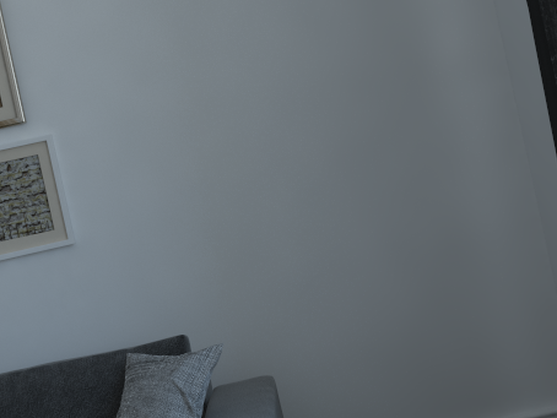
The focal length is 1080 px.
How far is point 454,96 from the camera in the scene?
12.8 ft

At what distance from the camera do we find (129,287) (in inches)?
155

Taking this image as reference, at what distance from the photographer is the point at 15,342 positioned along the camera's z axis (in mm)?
3941

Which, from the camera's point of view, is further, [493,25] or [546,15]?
[493,25]

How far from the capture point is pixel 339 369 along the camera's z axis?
3.94m

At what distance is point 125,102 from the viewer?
3893 millimetres

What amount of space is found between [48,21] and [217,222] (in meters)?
0.95

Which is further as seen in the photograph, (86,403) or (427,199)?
(427,199)

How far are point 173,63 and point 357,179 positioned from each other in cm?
79

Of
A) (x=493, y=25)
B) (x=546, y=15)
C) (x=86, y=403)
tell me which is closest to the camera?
(x=546, y=15)

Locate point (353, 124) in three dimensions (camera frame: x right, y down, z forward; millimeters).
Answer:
(273, -307, 3894)

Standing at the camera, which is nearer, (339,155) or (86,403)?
(86,403)

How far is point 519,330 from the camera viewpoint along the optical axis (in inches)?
155

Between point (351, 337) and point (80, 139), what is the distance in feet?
3.99

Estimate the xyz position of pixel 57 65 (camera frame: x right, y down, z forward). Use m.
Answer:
(-0.80, -0.52, 3.89)

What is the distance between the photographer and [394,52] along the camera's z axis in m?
3.88

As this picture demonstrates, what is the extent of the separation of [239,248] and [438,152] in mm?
798

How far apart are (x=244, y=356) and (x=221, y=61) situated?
107cm

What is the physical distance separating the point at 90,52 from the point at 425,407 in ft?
5.80

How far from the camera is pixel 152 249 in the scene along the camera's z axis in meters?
3.92

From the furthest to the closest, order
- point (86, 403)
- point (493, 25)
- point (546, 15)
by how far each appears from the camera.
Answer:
point (493, 25)
point (86, 403)
point (546, 15)

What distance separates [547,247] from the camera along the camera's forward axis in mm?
3905

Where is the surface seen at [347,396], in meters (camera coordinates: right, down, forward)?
(0.25, 0.68, 3.95)
